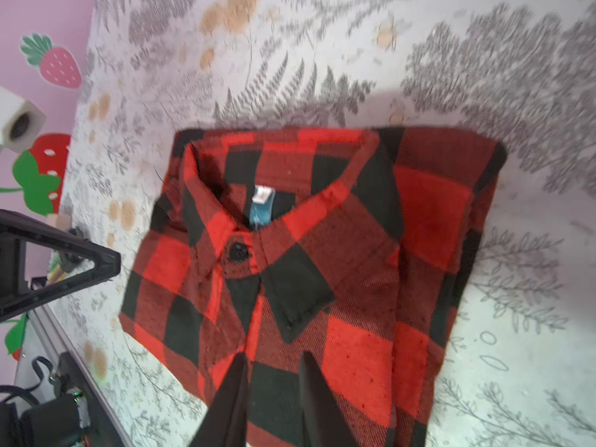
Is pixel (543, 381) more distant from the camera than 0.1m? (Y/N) Y
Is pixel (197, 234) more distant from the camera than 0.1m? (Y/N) Y
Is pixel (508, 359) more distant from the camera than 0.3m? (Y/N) N
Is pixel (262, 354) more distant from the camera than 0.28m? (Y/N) N
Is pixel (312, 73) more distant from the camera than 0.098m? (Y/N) Y
